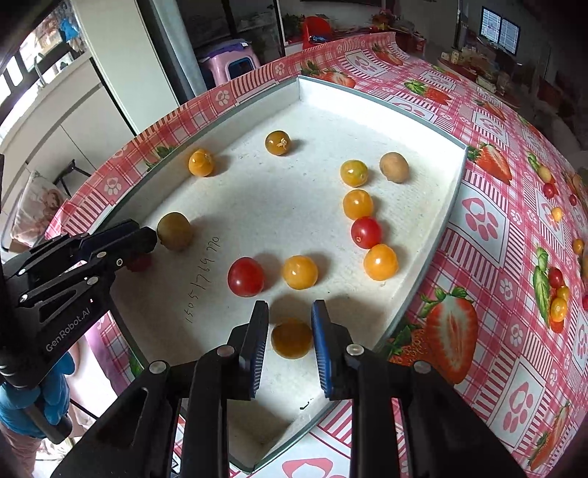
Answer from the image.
Sliding the red tomato at pixel [246, 279] away from the yellow-orange tomato at pixel [380, 263]? Push it right or left, as the camera sees it?
Answer:
left
Asked which side of the yellow-orange tomato at pixel [380, 263] the red tomato at pixel [246, 279] is on, which answer would be a lie, left or right?
Answer:
right
